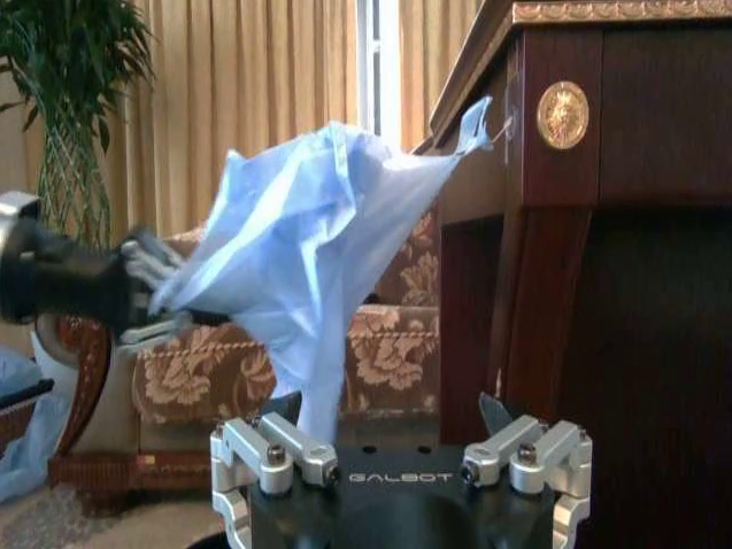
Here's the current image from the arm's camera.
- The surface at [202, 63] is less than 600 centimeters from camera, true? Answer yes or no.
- Yes
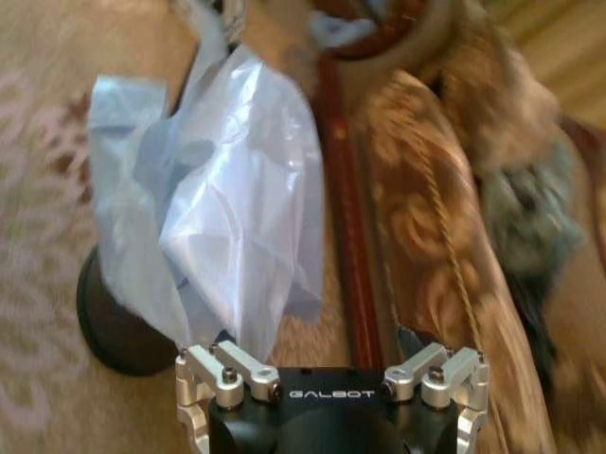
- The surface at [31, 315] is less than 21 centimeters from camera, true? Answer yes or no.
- No
